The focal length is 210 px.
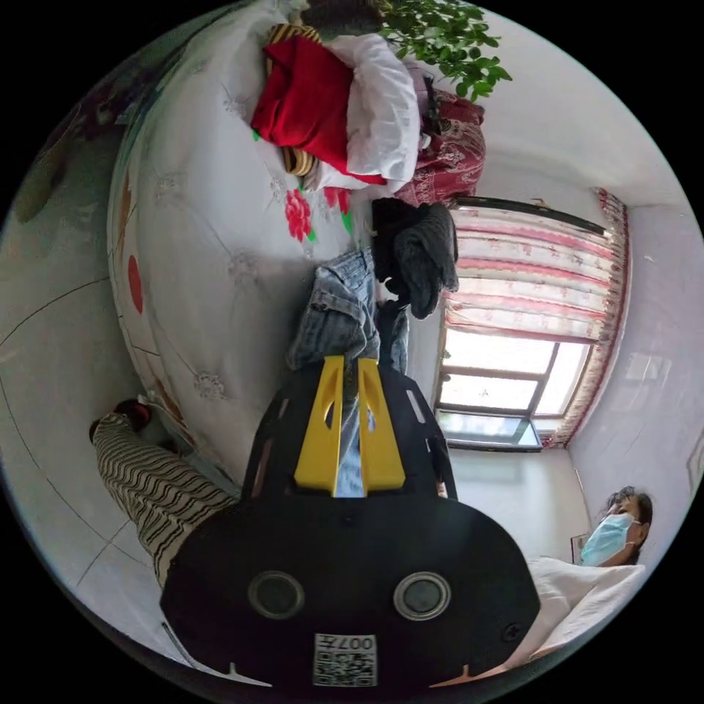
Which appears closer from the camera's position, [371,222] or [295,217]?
[295,217]

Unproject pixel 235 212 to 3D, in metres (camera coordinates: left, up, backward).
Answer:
(0.114, 0.140, -0.149)

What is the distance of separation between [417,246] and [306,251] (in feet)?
1.27

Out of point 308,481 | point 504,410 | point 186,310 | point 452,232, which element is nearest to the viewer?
point 308,481

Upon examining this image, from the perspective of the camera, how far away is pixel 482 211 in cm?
118.6

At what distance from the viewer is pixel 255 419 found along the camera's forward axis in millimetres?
217

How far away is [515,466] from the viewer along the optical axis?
1873 millimetres

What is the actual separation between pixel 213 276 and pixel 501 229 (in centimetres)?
194.9

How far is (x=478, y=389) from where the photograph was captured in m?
2.36

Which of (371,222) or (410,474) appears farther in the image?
(371,222)

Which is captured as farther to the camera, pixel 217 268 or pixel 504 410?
pixel 504 410

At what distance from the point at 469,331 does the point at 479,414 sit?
127.8 centimetres

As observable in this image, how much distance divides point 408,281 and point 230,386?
23.80 inches

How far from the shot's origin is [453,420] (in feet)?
8.45

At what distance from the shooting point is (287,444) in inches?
2.81

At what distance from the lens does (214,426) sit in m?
0.17

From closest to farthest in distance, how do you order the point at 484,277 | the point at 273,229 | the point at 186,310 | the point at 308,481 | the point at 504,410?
the point at 308,481 < the point at 186,310 < the point at 273,229 < the point at 484,277 < the point at 504,410

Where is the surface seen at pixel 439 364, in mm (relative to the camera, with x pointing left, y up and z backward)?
(-929, -61, -2138)

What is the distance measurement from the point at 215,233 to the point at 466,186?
5.105 feet

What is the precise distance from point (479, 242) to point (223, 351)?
1909 millimetres

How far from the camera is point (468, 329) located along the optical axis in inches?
74.19

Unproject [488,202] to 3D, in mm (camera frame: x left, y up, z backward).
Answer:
(-926, 1075, -1003)

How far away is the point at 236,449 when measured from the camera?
7.50 inches
